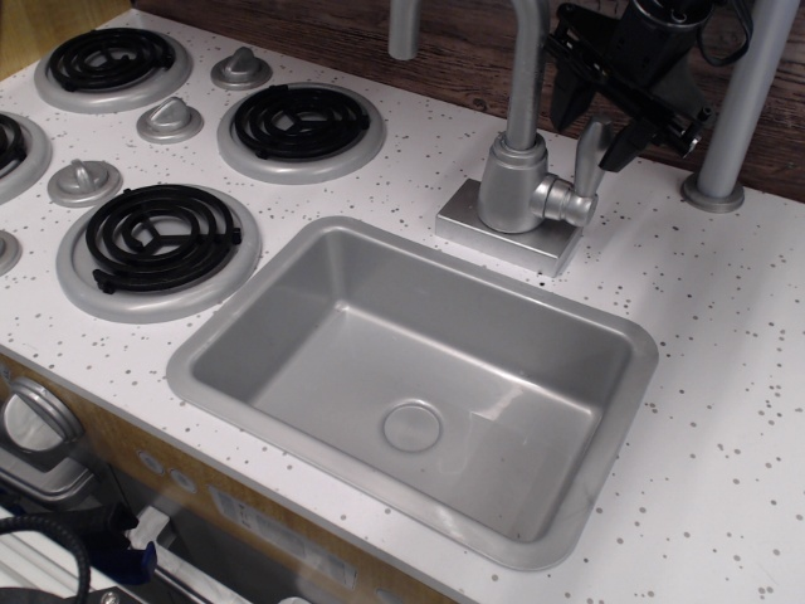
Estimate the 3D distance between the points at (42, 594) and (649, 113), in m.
0.356
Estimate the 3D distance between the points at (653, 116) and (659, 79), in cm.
1.9
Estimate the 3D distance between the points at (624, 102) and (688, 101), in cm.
3.6
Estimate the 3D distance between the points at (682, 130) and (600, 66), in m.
0.058
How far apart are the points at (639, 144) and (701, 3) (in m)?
0.081
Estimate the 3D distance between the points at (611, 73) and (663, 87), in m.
0.028
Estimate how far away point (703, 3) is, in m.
0.362
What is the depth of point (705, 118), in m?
0.394
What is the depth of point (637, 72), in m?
0.395
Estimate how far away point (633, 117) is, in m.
0.417
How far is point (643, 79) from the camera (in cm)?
39.5
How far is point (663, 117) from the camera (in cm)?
40.8
